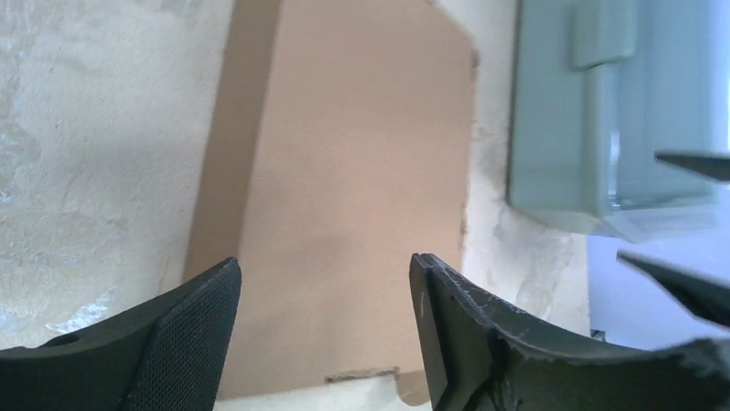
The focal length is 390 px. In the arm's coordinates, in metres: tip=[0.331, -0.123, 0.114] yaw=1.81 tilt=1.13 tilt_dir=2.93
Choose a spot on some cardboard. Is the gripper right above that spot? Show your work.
Cardboard: at (334, 191)
Spot straight below the gripper: (268, 255)
Error right in the image ≈ 0.039 m
Error up in the image ≈ 0.033 m
Image right, in the arm's axes = (cos(yaw), sin(yaw)) = (cos(1.81), sin(1.81)) = (-0.237, 0.972)
Image up, in the arm's axes = (-sin(yaw), cos(yaw)) = (-0.972, -0.237)
Move = error right × image right + error up × image up = 0.039 × (-0.237, 0.972) + 0.033 × (-0.972, -0.237) = (-0.041, 0.030) m
New position = tip + move = (0.331, -0.123) + (-0.041, 0.030) = (0.290, -0.093) m
Distance to move = √((-0.041)² + 0.030²) = 0.051 m
Lined up (within 0.02 m)? 0.051 ≥ 0.02, so no
